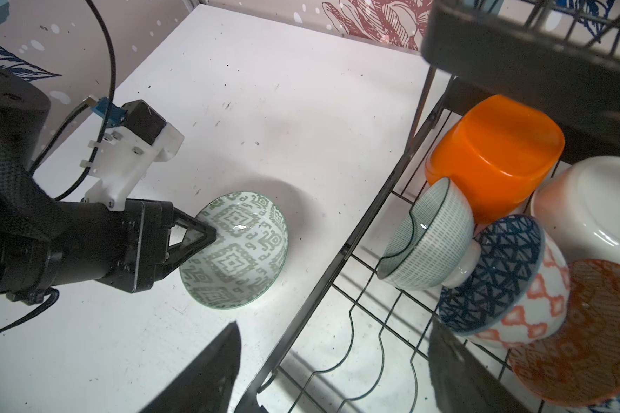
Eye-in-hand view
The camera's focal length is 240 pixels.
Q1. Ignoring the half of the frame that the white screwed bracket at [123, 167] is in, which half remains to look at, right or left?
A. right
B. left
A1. A. right

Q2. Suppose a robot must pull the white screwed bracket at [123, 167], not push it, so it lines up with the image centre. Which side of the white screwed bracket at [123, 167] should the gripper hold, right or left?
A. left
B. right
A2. B. right

